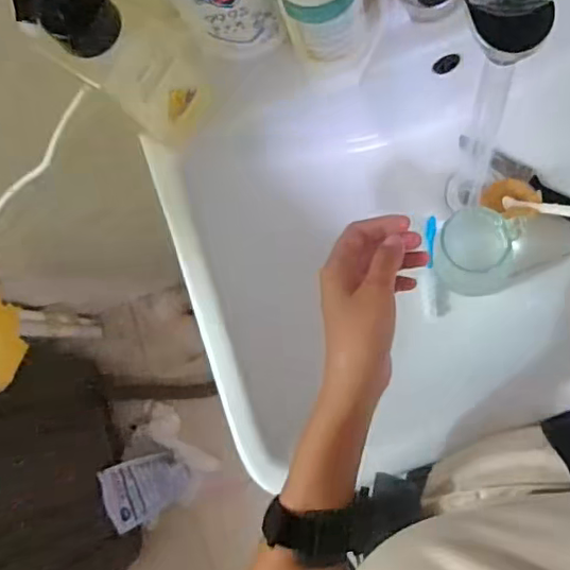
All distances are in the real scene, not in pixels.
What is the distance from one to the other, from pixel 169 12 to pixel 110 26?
6.9 centimetres

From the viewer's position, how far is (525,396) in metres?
0.499

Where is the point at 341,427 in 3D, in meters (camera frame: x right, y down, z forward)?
(0.040, 0.095, 0.392)

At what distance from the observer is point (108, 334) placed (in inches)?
59.29

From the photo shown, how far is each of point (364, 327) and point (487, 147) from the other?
36.5 cm

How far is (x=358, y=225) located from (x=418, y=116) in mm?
240

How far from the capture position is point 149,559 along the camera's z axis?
4.683 ft

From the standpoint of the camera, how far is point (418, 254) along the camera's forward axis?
1.475 feet

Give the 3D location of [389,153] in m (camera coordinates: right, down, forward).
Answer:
(0.114, -0.139, 0.621)

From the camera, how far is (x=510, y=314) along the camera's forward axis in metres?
0.627

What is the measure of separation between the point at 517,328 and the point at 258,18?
40.4cm

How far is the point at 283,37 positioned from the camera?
20.98 inches

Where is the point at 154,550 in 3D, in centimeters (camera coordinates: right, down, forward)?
(-28.6, 61.7, 143.6)

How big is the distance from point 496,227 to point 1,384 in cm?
83.1

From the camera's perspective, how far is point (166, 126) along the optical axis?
0.526 metres

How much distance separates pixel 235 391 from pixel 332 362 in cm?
17.1

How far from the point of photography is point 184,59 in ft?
1.680

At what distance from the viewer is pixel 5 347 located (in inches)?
41.11
